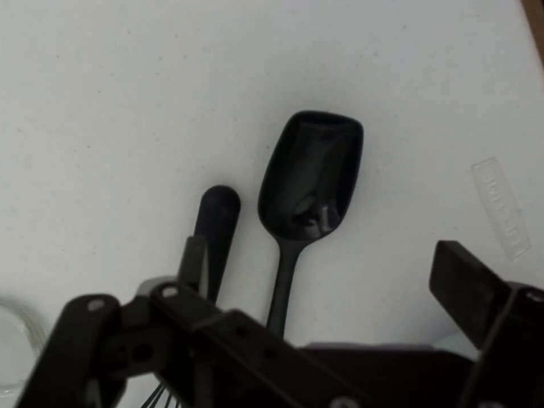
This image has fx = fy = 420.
1. what is distance of the surface at (455, 34) to the camera
Use centimetres.
Around 24.4 cm.
2. Based on this photo, what's the distance between the surface at (37, 187) and the surface at (385, 198) in centimetres?
Around 21.1 cm.
3. So how far away from us is the surface at (37, 187) in this picture in centimetres?
Around 23.7 cm.
4. What's the distance to the surface at (446, 80) from the camera position in centimetres?
Around 25.1 cm.
5. Compute the depth of the surface at (462, 135) in camera coordinates. Use centimetres.
Around 26.1 cm.
